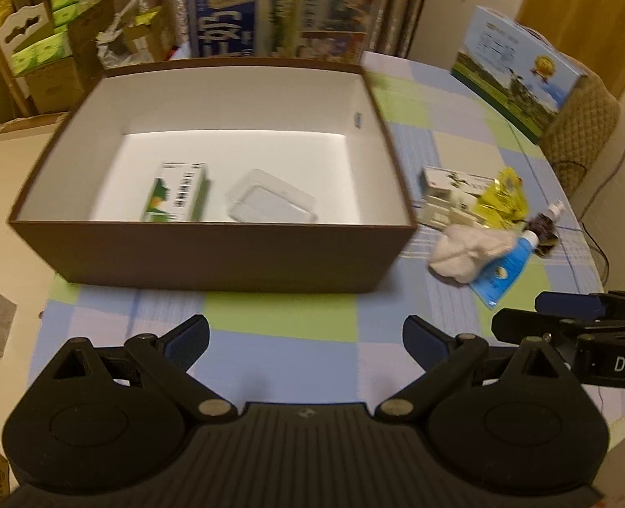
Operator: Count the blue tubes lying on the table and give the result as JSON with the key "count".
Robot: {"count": 1}
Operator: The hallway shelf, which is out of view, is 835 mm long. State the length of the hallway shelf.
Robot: 835 mm
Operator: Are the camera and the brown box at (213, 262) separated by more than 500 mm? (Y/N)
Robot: N
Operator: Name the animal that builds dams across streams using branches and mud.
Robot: The beaver
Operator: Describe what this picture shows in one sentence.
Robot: A black gripper is in front of a table with a checked cloth, on which there is a large open box with a few items inside and a cluster of small items to its right.
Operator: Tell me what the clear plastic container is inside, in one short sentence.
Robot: It is inside the large open box with brown outer sides and a white interior.
